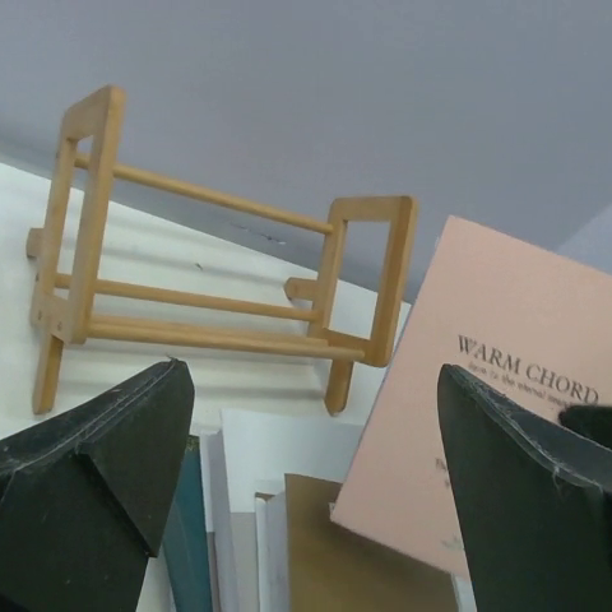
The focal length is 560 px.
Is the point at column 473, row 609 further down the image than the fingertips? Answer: Yes.
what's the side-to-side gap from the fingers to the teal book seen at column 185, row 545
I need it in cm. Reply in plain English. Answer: Compared with the fingertips, the teal book seen at column 185, row 545 sits off to the side by 10.2cm to the left.
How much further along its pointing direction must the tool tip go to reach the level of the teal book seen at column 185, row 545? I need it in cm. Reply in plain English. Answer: In the pointing direction, the distance still to close between the jaws and the teal book seen at column 185, row 545 is 4.0cm.
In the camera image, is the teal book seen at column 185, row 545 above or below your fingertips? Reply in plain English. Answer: The teal book seen at column 185, row 545 appears below the fingertips in the camera image.
